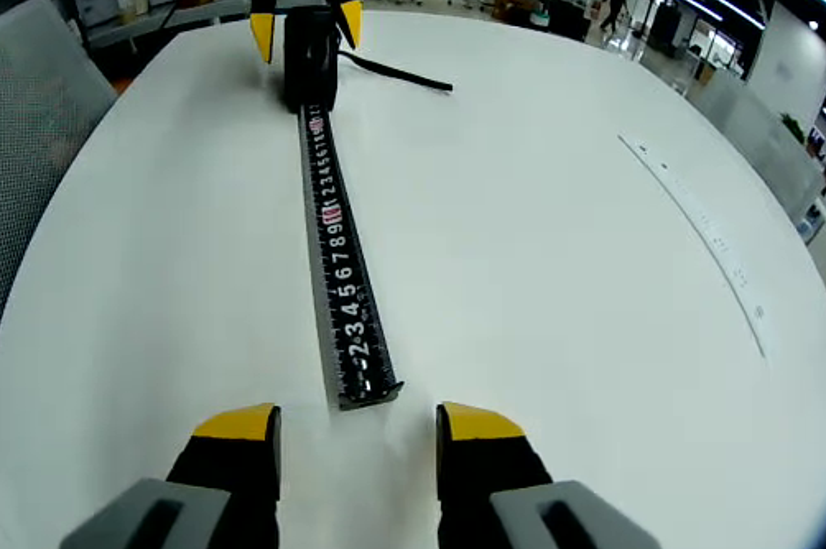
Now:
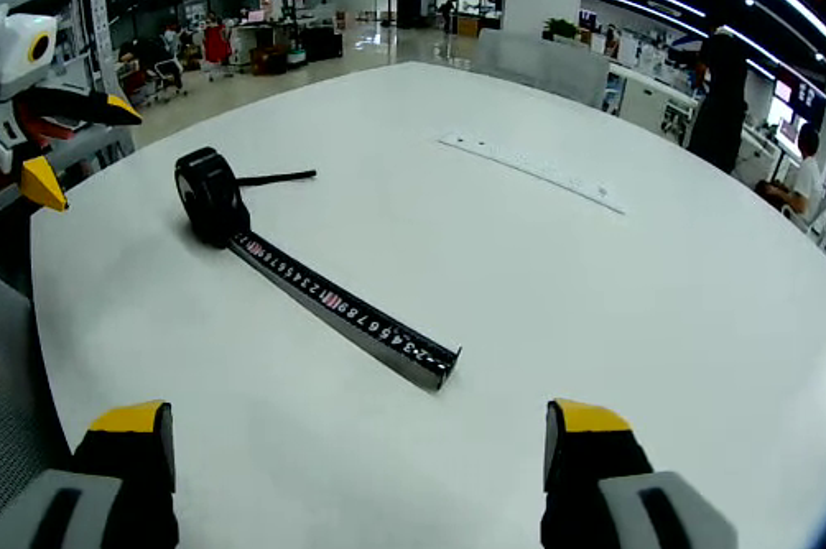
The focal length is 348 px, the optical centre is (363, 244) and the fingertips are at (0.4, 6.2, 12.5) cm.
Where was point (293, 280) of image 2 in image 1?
[318, 172]
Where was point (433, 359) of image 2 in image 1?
[366, 365]
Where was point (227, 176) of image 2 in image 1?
[332, 33]
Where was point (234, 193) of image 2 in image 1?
[328, 55]
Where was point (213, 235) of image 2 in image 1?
[290, 96]
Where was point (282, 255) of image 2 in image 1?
[330, 142]
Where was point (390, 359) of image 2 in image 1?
[322, 328]
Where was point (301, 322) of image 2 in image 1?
[289, 221]
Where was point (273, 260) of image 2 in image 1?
[321, 143]
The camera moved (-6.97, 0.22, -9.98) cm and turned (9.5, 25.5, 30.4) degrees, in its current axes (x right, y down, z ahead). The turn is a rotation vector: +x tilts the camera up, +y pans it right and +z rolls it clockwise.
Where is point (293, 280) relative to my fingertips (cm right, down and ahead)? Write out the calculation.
Same point in image 1: (318, 172)
Lens distortion: small
Without the rotation = (318, 172) rotated by (-9.5, -25.5, -30.4) degrees = (126, 305)
Shift in x = 126 - 293 = -167 px
Pixels from centre = 126 - 363 = -237 px
Depth = (focal length × move right - pixels from centre × move ahead) / shift = (348 × (-6.97) - (-237) × (-9.98)) / (-167) = (-2425.56 - 2365.26) / (-167) = -4790.82 / (-167) = 28.7 cm
Right of the camera = (x - centre x) × depth / focal length = (293 - 363) × 28.7 / 348 = -5.8 cm
Down from the camera = (y - centre y) × depth / focal length = (280 - 244) × 28.7 / 348 = 3.0 cm
From the fingertips = (right, down, depth) - fingertips = (-5.8, 3.0, 28.7) - (0.4, 6.2, 12.5) = (-6.2, -3.2, 16.2) cm
Would the fingertips close on that exact spot? no
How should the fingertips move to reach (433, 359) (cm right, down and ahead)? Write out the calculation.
Same point in image 1: (366, 365)
Lens distortion: small
Without the rotation = (366, 365) rotated by (-9.5, -25.5, -30.4) degrees = (293, 464)
Shift in x = 293 - 433 = -140 px
Pixels from centre = 293 - 363 = -70 px
Depth = (focal length × move right - pixels from centre × move ahead) / shift = (348 × (-6.97) - (-70) × (-9.98)) / (-140) = (-2425.56 - 698.6) / (-140) = -3124.16 / (-140) = 22.3 cm
Right of the camera ≈ 4.7 cm
Down from the camera ≈ 7.8 cm
From the fingertips = (right, down, depth) - fingertips = (4.7, 7.8, 22.3) - (0.4, 6.2, 12.5) = (4.3, 1.6, 9.8) cm
Would the fingertips close on that exact spot? no
